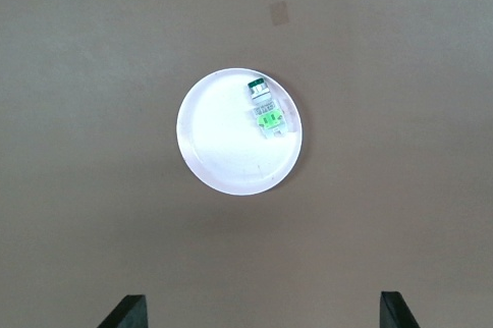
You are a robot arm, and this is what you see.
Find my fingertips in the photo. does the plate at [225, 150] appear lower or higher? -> higher
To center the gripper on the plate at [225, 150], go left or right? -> left
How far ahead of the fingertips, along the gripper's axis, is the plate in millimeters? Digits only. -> 430
